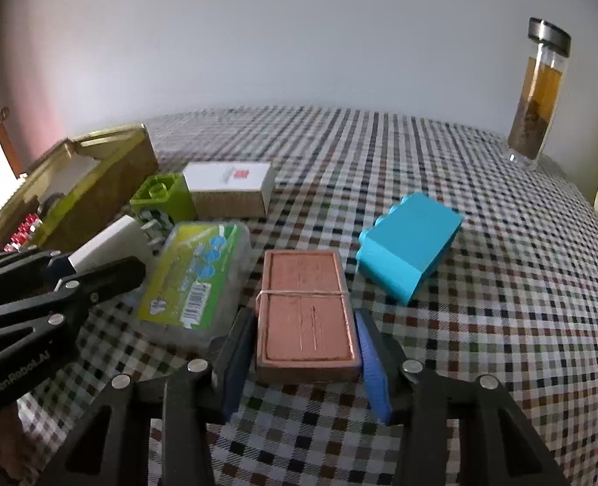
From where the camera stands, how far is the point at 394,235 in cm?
13.7

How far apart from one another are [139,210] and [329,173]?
0.526 ft

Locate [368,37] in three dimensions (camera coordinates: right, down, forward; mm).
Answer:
(95, -285, 277)

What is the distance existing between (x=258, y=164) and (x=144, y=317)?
141 millimetres

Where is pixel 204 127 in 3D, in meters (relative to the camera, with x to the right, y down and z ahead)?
(-0.134, -0.164, 0.336)

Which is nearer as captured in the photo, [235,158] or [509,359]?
[509,359]

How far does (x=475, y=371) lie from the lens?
0.108 m

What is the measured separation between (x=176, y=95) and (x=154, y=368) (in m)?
0.459

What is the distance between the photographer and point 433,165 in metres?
0.245

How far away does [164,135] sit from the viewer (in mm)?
337

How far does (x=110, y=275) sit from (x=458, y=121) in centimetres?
45.8

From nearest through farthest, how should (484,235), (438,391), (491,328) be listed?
1. (438,391)
2. (491,328)
3. (484,235)

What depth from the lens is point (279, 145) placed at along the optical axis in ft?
0.909

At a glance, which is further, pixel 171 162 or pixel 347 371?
pixel 171 162

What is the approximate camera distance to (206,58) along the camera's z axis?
0.337 m

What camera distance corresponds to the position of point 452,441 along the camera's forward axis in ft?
0.277

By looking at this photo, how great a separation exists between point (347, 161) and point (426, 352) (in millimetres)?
190

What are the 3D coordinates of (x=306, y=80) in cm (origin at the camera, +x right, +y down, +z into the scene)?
(1.1, -24.4, 34.7)

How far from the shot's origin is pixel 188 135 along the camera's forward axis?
1.056 feet

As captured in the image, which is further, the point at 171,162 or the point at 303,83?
the point at 303,83

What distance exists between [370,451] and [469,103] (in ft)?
1.443

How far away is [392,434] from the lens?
0.093 meters

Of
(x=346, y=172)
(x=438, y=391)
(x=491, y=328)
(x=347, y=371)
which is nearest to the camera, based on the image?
(x=438, y=391)
